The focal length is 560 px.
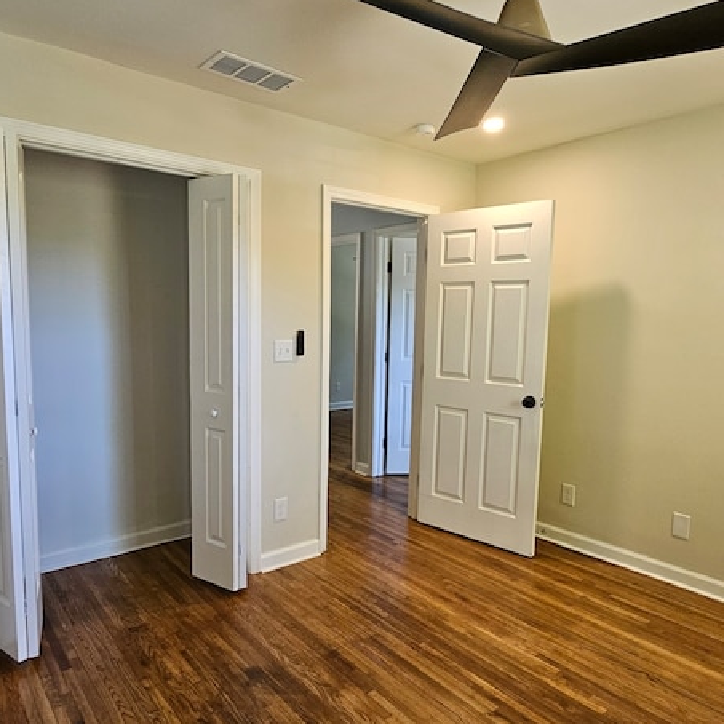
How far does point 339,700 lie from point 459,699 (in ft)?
1.48

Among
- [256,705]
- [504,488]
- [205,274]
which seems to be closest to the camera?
[256,705]

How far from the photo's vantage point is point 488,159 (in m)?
3.94

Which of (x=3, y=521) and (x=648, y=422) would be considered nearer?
(x=3, y=521)

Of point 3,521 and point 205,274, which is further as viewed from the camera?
point 205,274

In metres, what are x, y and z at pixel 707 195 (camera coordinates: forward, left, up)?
(3.01, -1.78, 0.86)

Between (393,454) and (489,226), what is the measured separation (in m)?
2.33

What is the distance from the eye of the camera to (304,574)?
10.1 feet

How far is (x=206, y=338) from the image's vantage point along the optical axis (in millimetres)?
2851

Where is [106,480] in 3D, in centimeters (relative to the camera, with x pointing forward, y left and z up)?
(324, 151, -70)

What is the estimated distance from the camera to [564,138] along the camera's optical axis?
3483mm

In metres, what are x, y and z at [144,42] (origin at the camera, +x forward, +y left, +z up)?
(2.25, 0.87, 1.27)

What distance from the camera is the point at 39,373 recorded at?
3.01 m

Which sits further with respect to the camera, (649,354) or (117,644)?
(649,354)

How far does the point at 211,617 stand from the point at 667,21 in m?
2.77

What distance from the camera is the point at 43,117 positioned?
90.2 inches

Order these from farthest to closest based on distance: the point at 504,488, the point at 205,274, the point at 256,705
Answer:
the point at 504,488 → the point at 205,274 → the point at 256,705

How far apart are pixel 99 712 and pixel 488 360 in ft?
8.69

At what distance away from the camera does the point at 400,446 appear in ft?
16.5

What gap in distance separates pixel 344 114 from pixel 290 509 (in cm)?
221

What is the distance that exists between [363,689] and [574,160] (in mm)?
3137

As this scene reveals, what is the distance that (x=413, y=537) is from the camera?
3.64m

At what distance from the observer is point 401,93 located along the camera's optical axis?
274 cm
